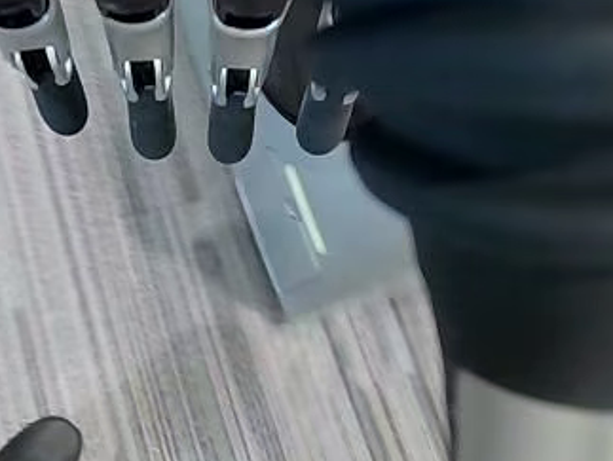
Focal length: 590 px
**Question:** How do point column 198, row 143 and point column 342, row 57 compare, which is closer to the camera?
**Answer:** point column 342, row 57

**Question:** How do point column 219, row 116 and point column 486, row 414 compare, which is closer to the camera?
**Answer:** point column 486, row 414

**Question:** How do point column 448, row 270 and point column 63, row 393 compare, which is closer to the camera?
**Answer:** point column 448, row 270

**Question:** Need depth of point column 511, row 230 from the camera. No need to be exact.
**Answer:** 57 mm

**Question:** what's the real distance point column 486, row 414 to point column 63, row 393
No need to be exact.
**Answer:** 566 mm

